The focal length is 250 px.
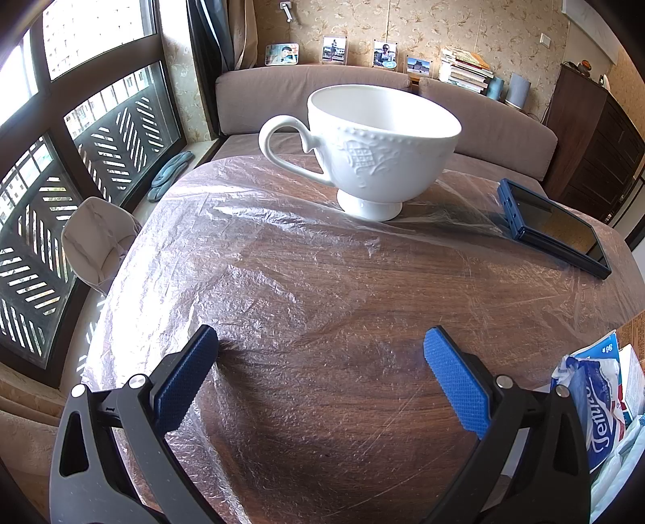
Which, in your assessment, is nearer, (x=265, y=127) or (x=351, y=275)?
(x=265, y=127)

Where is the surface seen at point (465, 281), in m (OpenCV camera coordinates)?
(0.086, 0.011, 0.129)

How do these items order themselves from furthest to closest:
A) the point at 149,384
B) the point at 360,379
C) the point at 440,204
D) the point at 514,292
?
the point at 440,204 → the point at 514,292 → the point at 360,379 → the point at 149,384

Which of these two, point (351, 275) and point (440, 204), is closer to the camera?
point (351, 275)

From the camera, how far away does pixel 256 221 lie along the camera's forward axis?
0.506ft

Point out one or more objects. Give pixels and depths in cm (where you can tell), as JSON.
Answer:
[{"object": "white footed teacup", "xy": [375, 148], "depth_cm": 9.4}, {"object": "dark blue tablet", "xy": [552, 226]}, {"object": "blue-and-white tissue pack", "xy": [597, 395]}, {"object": "thin clear plastic sheet", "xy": [282, 258]}]

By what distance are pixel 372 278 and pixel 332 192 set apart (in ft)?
0.24

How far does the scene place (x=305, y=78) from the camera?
887mm

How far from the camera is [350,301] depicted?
0.404ft

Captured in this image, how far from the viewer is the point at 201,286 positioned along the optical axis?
4.98 inches

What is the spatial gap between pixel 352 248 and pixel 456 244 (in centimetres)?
7.0

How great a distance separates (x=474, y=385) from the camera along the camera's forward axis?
0.209 ft

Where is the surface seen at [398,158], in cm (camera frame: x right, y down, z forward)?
(3.4, -4.6, 9.7)

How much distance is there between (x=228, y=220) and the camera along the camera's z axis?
0.509 ft

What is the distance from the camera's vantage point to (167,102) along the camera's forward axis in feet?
2.88

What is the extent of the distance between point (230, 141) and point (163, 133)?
1.320 ft

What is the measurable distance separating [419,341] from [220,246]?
124 mm

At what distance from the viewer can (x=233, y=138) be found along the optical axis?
109.7cm
